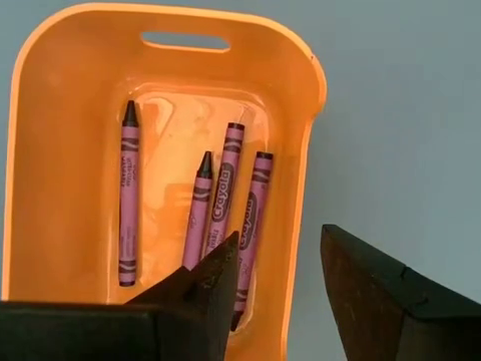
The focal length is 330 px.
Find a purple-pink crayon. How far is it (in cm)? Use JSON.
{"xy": [129, 207], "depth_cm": 16.0}
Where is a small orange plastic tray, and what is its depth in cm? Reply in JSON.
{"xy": [89, 65], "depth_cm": 12.8}
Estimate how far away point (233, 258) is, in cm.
8.4
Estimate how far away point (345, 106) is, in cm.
16.5
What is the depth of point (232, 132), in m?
0.15
